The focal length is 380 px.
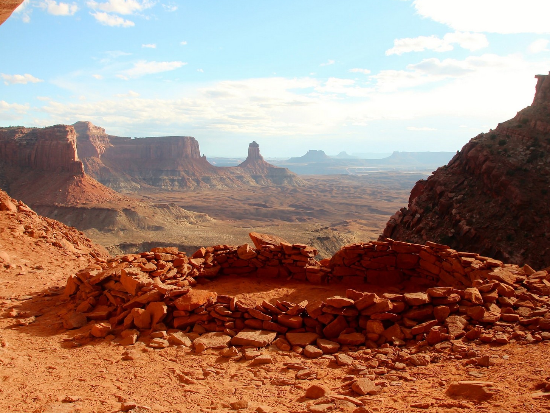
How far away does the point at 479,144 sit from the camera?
109ft

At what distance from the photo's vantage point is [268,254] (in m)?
13.0

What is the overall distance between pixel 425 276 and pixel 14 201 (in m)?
17.6

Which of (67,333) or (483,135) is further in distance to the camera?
(483,135)

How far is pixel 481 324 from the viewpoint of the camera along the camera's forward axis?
745 centimetres

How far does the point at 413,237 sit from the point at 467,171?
812 cm

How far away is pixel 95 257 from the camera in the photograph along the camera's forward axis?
16.5 metres

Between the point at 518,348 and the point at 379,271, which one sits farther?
the point at 379,271

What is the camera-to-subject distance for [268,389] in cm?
608

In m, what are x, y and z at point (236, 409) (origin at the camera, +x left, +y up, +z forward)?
(0.54, -2.84, 5.46)

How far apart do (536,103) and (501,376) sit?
37093 mm

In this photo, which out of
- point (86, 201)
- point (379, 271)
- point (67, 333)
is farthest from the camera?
point (86, 201)

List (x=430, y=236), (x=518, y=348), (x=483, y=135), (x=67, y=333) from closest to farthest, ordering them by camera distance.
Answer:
(x=518, y=348), (x=67, y=333), (x=430, y=236), (x=483, y=135)

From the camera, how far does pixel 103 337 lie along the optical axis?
832cm

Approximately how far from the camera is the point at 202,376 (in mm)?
6601

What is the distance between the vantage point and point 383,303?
811cm

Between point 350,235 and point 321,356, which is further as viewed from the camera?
point 350,235

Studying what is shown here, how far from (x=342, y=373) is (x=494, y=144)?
106 feet

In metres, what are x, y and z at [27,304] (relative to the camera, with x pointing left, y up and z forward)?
(6.61, -2.59, 10.21)

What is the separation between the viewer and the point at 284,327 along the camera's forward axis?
838cm

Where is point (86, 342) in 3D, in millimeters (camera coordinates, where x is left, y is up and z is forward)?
(3985, -2853, 8133)

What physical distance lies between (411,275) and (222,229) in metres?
61.6

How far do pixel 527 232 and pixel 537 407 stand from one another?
993 inches
